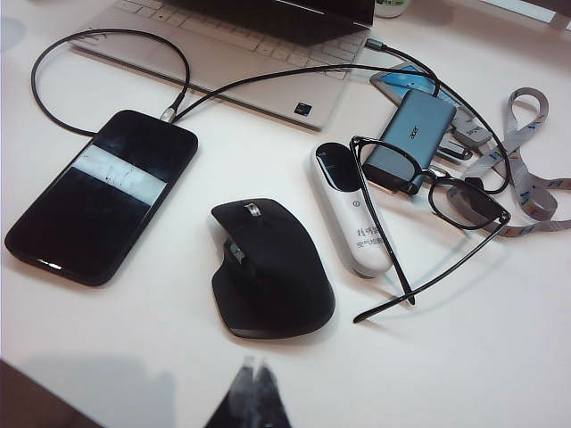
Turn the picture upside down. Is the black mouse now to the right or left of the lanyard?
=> Right.
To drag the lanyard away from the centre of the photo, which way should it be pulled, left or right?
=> Right.
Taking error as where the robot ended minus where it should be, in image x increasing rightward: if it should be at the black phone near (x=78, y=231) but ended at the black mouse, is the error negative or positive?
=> Positive.
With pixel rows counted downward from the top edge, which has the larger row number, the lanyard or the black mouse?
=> The black mouse.
